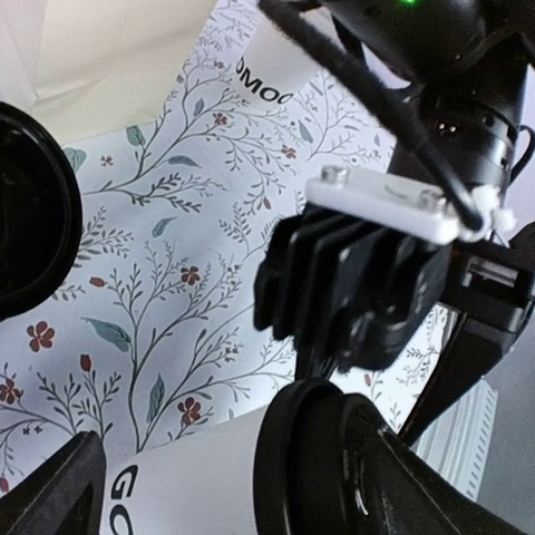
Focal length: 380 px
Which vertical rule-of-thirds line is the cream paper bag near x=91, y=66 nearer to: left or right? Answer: Left
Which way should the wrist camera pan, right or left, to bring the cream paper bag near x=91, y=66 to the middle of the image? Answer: Left
